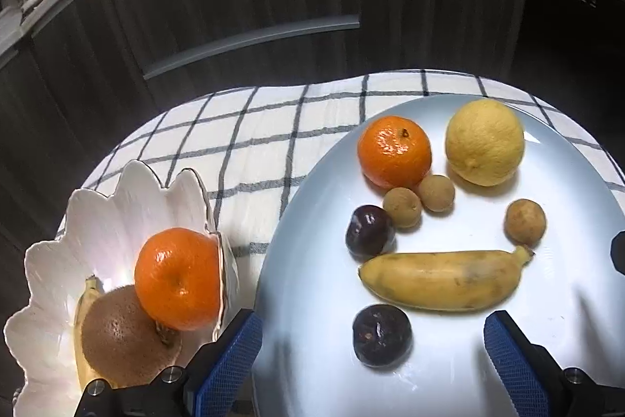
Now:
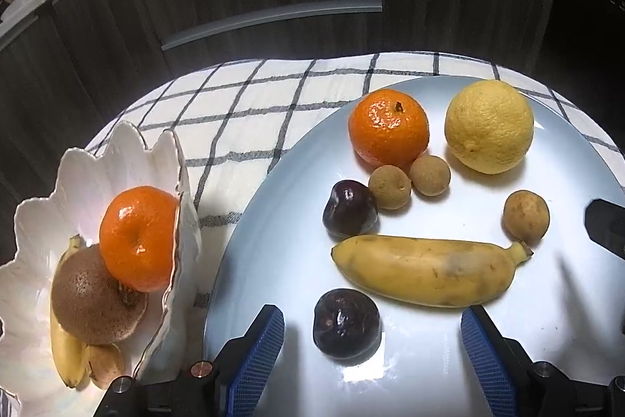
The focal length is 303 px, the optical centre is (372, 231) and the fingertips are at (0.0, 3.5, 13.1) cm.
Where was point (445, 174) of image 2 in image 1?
[450, 191]
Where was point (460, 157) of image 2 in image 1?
[461, 174]
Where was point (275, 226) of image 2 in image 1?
[301, 253]
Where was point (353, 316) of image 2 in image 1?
[391, 328]
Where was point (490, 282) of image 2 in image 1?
[502, 284]
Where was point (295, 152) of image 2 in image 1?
[309, 181]
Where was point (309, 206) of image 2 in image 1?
[328, 230]
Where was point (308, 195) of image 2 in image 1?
[325, 220]
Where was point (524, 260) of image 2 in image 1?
[527, 261]
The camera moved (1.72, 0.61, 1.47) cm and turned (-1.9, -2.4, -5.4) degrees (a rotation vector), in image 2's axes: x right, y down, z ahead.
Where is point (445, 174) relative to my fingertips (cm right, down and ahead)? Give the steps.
Same point in image 1: (450, 191)
Lens distortion: small
Corrected for the turn = (450, 191) rotated by (1.9, 2.4, 5.4) degrees = (468, 188)
Disparity in x = 468 - 445 = 23 px
Pixels from centre = 468 - 372 = 96 px
Depth = (focal length * move right - pixels from centre * move ahead) / disparity = (303 * 1.72 - 96 * 1.47) / 23 = (521.16 - 141.12) / 23 = 380.04 / 23 = 16.5 cm
Right of the camera ≈ 4.1 cm
Down from the camera ≈ -3.2 cm
From the fingertips = (right, down, depth) - fingertips = (4.1, -3.2, 16.5) - (0.0, 3.5, 13.1) = (4.1, -6.7, 3.4) cm
Between the fingers? no
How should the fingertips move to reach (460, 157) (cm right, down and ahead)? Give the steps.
Same point in image 1: (461, 174)
Lens distortion: small
Corrected for the turn = (461, 174) rotated by (1.9, 2.4, 5.4) degrees = (481, 172)
Disparity in x = 481 - 460 = 21 px
Pixels from centre = 481 - 372 = 109 px
Depth = (focal length * move right - pixels from centre * move ahead) / disparity = (303 * 1.72 - 109 * 1.47) / 21 = (521.16 - 160.23) / 21 = 360.93 / 21 = 17.2 cm
Right of the camera ≈ 5.2 cm
Down from the camera ≈ -4.4 cm
From the fingertips = (right, down, depth) - fingertips = (5.2, -4.4, 17.2) - (0.0, 3.5, 13.1) = (5.2, -7.9, 4.1) cm
Between the fingers? no
